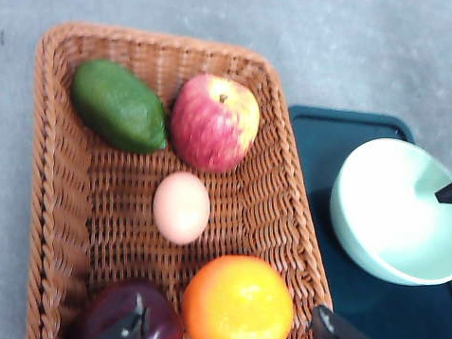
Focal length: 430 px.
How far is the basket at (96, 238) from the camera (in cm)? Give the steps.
Actual span ≈ 19.8 cm
Opposite edges: (30, 229), (314, 239)
Apparent span = √((314 − 30)² + (239 − 229)²) = 284 px
Distance from the camera = focal length × actual span / apparent span = 430 × 19.8 / 284 = 30.0 cm
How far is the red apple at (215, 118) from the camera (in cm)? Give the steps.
Actual span ≈ 7.6 cm
Opposite edges: (202, 170), (226, 78)
Apparent span = √((226 − 202)² + (170 − 78)²) = 95 px
Distance from the camera = focal length × actual span / apparent span = 430 × 7.6 / 95 = 34.4 cm
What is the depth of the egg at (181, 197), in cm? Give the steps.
Actual span ≈ 5.9 cm
Opposite edges: (181, 171), (181, 244)
Apparent span = 244 − 171 = 73 px
Distance from the camera = focal length × actual span / apparent span = 430 × 5.9 / 73 = 34.8 cm
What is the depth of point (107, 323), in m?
0.252
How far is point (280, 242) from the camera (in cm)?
34.3
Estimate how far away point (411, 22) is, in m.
0.602
